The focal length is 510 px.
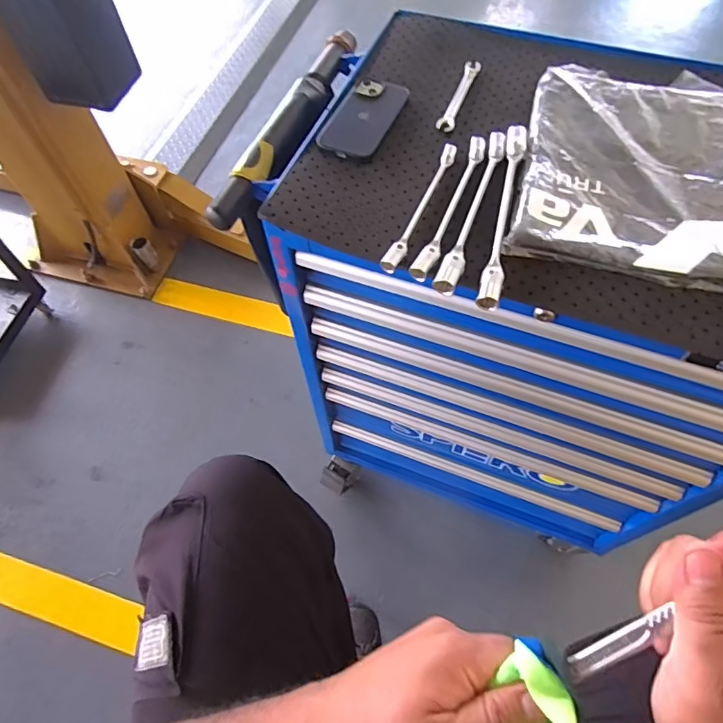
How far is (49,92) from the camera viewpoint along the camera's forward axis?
122.5 cm

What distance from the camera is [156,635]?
1.528 feet

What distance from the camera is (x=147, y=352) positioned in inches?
65.27

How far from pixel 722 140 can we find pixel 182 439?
54.60 inches

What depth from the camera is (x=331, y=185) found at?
2.011ft

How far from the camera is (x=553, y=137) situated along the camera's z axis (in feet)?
2.02

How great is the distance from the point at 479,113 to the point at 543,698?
656 millimetres

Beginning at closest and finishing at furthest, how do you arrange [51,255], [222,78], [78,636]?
[78,636]
[51,255]
[222,78]

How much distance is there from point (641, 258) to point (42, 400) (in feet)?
5.47

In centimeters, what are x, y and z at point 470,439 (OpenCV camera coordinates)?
(20.9, 14.9, 98.0)

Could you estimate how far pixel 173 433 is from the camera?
150.7 centimetres

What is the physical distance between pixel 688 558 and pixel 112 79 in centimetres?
147.8

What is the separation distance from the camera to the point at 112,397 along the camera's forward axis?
5.191 feet

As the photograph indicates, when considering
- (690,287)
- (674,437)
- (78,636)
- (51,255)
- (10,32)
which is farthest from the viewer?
(51,255)

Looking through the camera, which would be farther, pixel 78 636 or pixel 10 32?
pixel 78 636

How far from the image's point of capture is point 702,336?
1.625ft

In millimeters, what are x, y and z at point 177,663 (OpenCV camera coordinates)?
(-158, 260, 442)

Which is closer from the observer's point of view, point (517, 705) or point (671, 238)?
point (517, 705)

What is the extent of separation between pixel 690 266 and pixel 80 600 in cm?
152.6

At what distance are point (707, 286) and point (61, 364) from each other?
1725mm

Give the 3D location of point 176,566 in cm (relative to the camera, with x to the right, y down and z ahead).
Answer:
(-17.6, 19.6, 49.0)

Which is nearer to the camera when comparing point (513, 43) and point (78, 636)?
point (513, 43)

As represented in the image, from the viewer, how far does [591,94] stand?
25.58 inches
